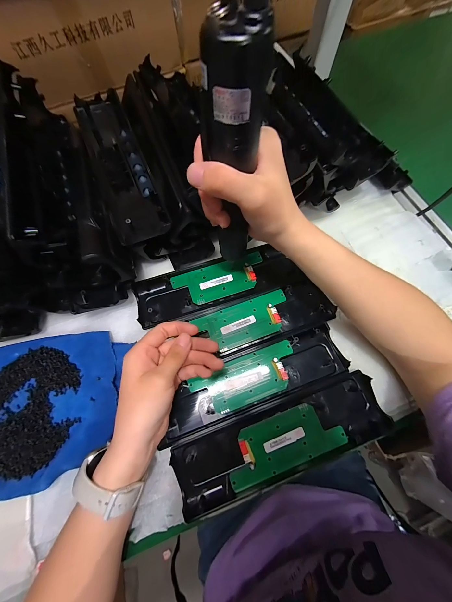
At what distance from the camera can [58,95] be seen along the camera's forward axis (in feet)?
2.149

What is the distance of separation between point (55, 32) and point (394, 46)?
117.7 cm

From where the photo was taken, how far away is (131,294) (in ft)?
1.060

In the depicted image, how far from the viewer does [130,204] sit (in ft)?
0.988

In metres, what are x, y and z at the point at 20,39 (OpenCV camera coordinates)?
(-0.504, -0.641, 0.549)

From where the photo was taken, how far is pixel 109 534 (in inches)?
7.67

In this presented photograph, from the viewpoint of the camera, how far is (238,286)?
324 mm

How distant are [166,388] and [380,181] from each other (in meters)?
0.454

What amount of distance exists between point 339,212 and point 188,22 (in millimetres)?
804

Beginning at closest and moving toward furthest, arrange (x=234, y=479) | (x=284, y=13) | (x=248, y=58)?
(x=248, y=58) → (x=234, y=479) → (x=284, y=13)

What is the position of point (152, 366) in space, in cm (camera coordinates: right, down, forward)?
(-7.4, 6.6, 22.7)

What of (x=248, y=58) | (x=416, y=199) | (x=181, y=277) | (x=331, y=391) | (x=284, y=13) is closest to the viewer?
(x=248, y=58)

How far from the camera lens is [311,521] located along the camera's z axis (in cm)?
31.5

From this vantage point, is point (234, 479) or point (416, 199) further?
point (416, 199)

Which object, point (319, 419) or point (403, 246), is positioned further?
point (403, 246)

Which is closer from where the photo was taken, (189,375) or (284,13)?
(189,375)

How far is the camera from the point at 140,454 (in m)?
0.200

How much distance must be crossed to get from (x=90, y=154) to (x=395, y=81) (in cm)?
129.6

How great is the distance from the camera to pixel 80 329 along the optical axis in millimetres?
318

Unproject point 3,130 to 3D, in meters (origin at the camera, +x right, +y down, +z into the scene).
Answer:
(-0.229, -0.176, 0.230)

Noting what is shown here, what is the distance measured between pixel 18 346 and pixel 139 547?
0.284 m

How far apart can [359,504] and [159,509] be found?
0.299 meters

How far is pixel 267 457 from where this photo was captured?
25.0 cm
